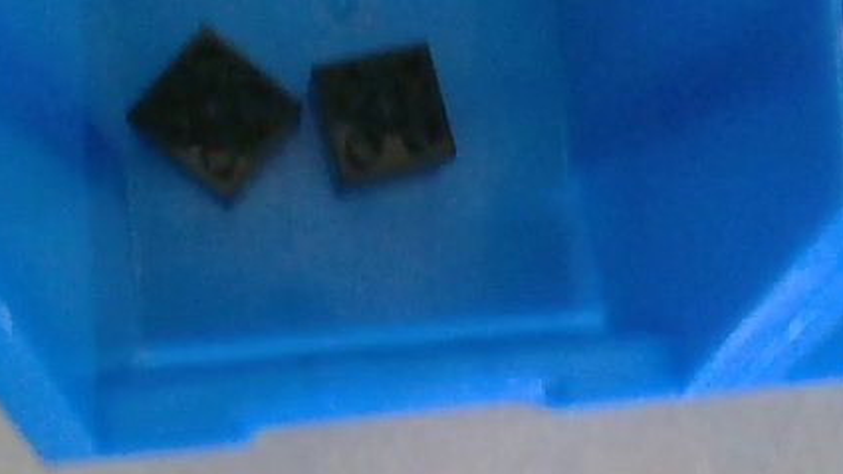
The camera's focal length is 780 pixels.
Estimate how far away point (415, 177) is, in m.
0.22
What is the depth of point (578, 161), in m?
0.23
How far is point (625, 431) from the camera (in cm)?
24.0
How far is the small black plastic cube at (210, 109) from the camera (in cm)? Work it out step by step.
Real size ≈ 3.2 cm
Edges: (164, 71), (267, 155)
Size in pixels = √((267 − 164)² + (155 − 71)²) = 133 px
Distance = focal length × real size / size in pixels = 780 × 3.2 / 133 = 18.8 cm
